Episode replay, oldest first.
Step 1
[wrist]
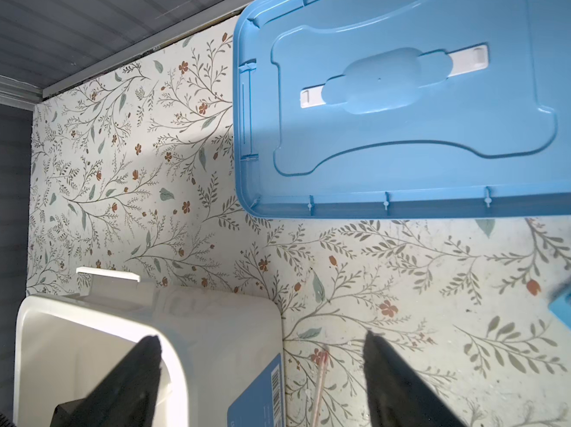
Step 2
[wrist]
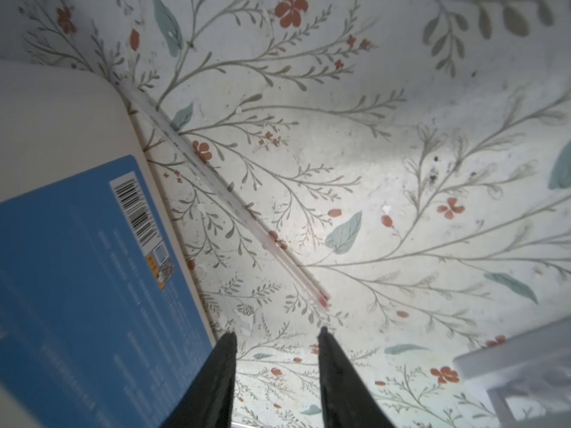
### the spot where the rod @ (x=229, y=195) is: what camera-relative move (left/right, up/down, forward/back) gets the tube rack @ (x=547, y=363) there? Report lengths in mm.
left 195, up 94, forward 24

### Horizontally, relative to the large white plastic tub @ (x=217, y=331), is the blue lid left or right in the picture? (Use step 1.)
right

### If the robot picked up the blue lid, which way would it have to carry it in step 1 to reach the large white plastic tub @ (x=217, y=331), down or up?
down

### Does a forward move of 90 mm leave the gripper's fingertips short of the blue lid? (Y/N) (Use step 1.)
Y.

